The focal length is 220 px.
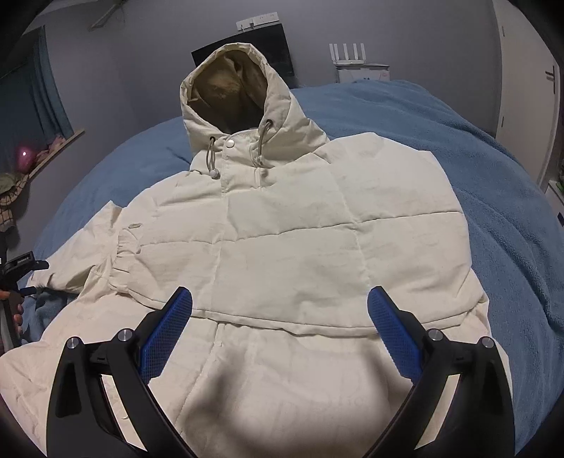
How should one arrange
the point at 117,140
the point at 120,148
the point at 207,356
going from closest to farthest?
1. the point at 207,356
2. the point at 120,148
3. the point at 117,140

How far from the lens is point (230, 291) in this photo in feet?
0.643

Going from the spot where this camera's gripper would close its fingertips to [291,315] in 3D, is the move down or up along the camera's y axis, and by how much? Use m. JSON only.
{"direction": "down", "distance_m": 0.033}

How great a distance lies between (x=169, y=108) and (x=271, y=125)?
74.45 inches

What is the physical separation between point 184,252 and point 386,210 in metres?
0.236

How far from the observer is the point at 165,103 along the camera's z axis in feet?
5.030

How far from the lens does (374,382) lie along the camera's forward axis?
4.10 inches

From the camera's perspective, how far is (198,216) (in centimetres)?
29.0

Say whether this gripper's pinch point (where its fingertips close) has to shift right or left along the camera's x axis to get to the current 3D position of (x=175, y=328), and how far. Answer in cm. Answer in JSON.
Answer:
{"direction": "left", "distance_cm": 4.9}

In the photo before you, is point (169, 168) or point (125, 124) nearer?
point (169, 168)

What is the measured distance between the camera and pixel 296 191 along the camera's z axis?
267 mm

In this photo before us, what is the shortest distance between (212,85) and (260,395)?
0.473 meters

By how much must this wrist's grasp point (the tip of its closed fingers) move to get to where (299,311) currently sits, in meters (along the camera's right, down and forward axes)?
(0.014, 0.030, 0.037)

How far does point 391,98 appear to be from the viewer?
0.445m

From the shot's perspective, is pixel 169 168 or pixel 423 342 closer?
pixel 423 342

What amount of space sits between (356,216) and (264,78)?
281mm

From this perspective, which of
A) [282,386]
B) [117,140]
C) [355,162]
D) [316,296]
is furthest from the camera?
[117,140]

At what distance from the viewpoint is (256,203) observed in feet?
0.900

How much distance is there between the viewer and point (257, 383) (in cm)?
11.9

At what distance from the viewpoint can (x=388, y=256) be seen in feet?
0.575

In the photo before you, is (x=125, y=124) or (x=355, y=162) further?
(x=125, y=124)

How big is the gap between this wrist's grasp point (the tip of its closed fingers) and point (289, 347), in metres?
0.053

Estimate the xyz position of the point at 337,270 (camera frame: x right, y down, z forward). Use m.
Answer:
(0.049, 0.036, 0.183)

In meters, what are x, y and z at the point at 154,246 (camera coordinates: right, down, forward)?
(-0.176, 0.024, 0.266)

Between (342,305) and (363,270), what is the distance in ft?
0.118

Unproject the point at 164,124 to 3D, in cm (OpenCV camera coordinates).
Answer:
(-57.1, -51.3, 86.5)

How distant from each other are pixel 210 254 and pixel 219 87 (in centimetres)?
33.0
